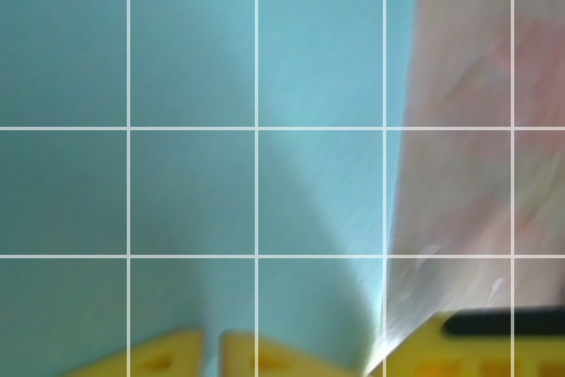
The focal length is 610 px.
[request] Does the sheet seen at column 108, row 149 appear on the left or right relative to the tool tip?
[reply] Pretty sure it's left.
